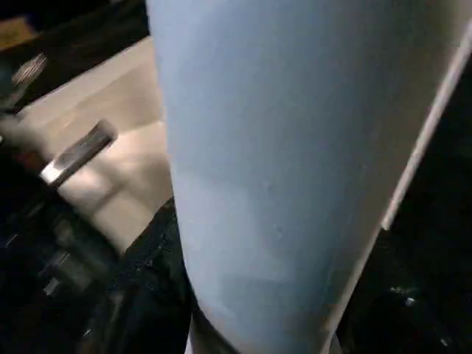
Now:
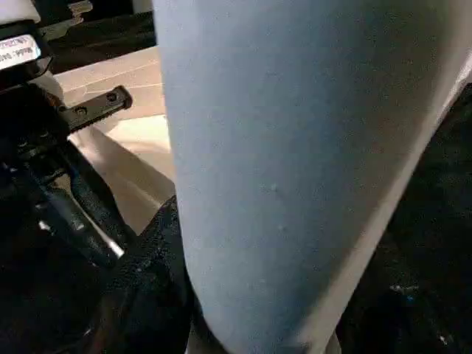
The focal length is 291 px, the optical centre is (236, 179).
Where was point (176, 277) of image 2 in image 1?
on the gripper
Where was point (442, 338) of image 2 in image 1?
on the gripper
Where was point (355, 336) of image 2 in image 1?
on the gripper
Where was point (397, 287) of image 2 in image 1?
on the gripper
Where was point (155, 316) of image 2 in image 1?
on the gripper
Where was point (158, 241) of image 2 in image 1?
on the gripper
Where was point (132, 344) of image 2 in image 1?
on the gripper
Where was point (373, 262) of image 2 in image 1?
on the gripper
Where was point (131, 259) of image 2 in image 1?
on the gripper
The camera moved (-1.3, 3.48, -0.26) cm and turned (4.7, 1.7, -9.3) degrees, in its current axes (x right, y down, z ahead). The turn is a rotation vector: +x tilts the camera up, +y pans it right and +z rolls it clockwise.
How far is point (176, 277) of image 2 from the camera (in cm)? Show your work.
In image 1: it moves with the camera, so can't triangulate
Depth ≈ 6.9 cm
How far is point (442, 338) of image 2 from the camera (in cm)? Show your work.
In image 1: it moves with the camera, so can't triangulate
Depth ≈ 5.4 cm
